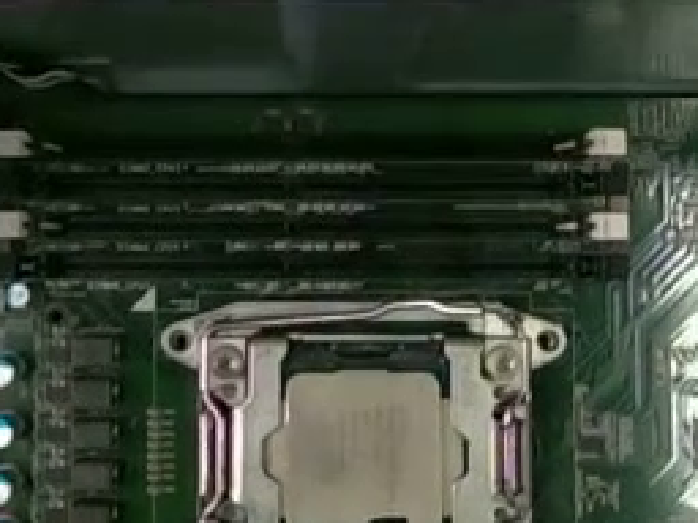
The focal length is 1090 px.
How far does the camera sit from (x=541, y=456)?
28.4cm

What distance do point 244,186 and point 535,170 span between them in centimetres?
7.5

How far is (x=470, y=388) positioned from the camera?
0.28 metres

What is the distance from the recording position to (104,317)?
0.28 m

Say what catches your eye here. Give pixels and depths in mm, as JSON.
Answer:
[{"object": "cpu", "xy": [353, 439], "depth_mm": 274}]

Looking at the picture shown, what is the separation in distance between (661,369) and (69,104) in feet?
0.55

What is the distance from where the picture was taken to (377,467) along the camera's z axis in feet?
0.90

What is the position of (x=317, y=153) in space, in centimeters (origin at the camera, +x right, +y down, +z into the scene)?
(-0.8, -2.8, 27.9)

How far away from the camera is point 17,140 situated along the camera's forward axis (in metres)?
0.26

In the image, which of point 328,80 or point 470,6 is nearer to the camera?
point 470,6

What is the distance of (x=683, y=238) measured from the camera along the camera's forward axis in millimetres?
285

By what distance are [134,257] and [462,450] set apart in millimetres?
96

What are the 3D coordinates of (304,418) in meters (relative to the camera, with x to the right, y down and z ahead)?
(-0.011, 0.038, 0.273)

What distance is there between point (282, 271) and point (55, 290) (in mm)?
59

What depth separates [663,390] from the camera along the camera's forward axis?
0.28m

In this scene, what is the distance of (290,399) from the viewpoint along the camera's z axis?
273mm

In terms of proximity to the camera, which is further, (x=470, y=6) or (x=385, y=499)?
(x=385, y=499)

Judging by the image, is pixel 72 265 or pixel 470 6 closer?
pixel 470 6
